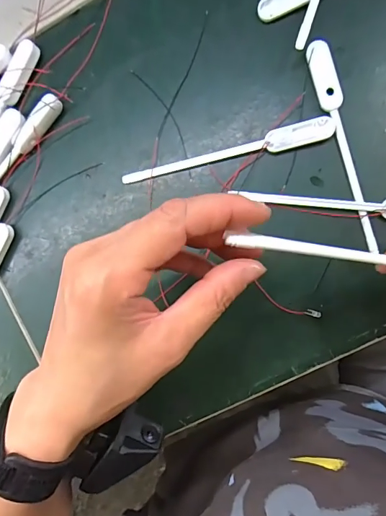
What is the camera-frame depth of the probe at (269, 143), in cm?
28.3
